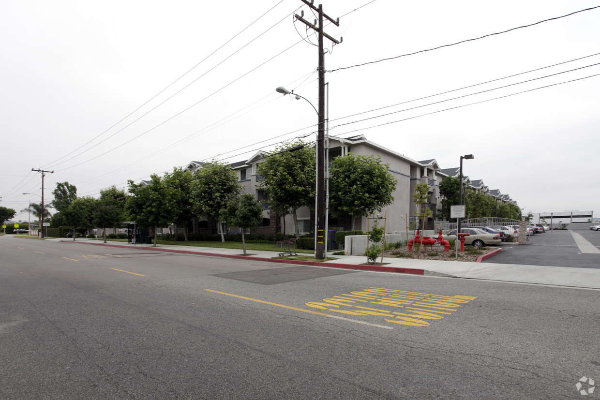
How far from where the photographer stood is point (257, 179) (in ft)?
117

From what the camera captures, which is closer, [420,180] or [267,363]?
[267,363]

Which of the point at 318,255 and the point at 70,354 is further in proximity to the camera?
the point at 318,255

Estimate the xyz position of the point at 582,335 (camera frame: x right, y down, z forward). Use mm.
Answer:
(4100, 1971, 4730)

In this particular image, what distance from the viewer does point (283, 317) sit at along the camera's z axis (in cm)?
580

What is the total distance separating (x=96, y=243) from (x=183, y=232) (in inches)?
403

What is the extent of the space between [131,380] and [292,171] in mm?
23499

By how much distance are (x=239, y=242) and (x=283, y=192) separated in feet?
31.9

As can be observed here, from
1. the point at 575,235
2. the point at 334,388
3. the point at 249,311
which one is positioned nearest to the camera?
the point at 334,388

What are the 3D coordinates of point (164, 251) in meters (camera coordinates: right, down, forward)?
(-10.58, 4.01, 25.53)

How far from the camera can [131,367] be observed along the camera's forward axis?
12.7ft

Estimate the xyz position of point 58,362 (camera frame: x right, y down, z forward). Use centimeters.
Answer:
(-298, 201, 403)

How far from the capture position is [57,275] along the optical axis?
11266mm

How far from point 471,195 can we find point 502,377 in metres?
45.3

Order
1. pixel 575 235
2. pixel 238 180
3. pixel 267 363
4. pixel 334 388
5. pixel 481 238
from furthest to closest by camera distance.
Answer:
pixel 575 235, pixel 238 180, pixel 481 238, pixel 267 363, pixel 334 388

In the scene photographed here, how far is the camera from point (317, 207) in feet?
53.2

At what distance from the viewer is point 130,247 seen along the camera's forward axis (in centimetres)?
3056

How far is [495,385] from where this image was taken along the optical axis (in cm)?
329

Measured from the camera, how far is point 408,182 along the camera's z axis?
35.9 m

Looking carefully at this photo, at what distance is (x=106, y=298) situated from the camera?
299 inches

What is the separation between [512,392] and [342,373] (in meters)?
1.65

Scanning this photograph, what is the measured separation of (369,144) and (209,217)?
70.0 ft

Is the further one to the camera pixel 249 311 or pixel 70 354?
pixel 249 311
